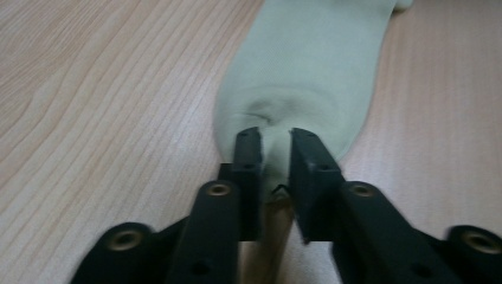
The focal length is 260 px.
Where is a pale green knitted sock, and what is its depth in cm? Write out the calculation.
Location: (298, 81)
Edges: (233, 58), (366, 110)
Apparent size = sqrt((366 - 233)**2 + (110 - 58)**2) = 143 px
Actual size ~ 7.7 cm
Distance = focal length * actual size / apparent size = 260 * 7.7 / 143 = 14.0 cm
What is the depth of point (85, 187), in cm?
10.9
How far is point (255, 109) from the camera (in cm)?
10.5
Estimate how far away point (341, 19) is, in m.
0.16
